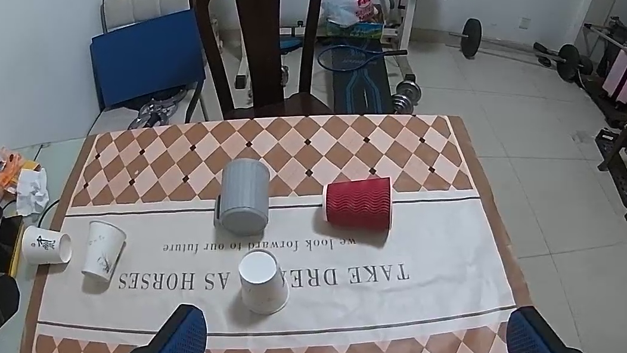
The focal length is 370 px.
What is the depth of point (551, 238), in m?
1.49
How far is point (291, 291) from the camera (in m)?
0.53
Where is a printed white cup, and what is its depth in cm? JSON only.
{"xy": [46, 245], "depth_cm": 45.8}
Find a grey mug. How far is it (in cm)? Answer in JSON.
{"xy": [243, 195], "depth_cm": 53.0}
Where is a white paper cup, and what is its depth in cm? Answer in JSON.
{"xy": [263, 281], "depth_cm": 44.4}
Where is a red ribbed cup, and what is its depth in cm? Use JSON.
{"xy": [359, 204], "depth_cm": 55.5}
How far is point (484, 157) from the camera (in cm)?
175.2
